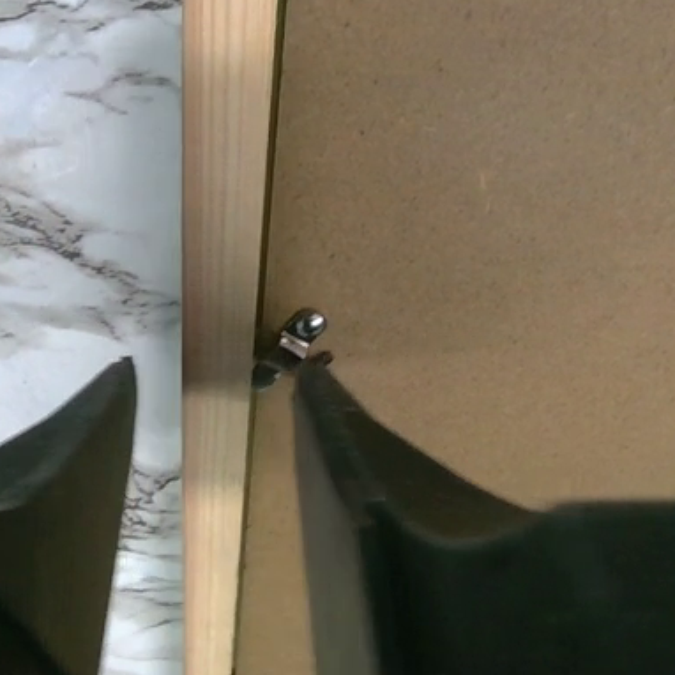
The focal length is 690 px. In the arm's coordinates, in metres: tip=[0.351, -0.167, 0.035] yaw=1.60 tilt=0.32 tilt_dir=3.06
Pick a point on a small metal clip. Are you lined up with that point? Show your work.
Small metal clip: at (306, 322)
Spot straight below the gripper: (220, 381)
Gap right in the image ≈ 0.018 m
Gap up in the image ≈ 0.009 m
Image right, in the arm's axes = (cos(yaw), sin(yaw)) = (cos(1.60), sin(1.60)) = (-0.029, 1.000)
Image up, in the arm's axes = (-sin(yaw), cos(yaw)) = (-1.000, -0.029)
Move = gap right × image right + gap up × image up = 0.018 × (-0.029, 1.000) + 0.009 × (-1.000, -0.029) = (-0.010, 0.018) m
Goal = tip + move = (0.351, -0.167) + (-0.010, 0.018) = (0.341, -0.149) m
Distance to move = √((-0.010)² + 0.018²) = 0.021 m
Lined up (within 0.02 m)? 0.021 ≥ 0.02, so no
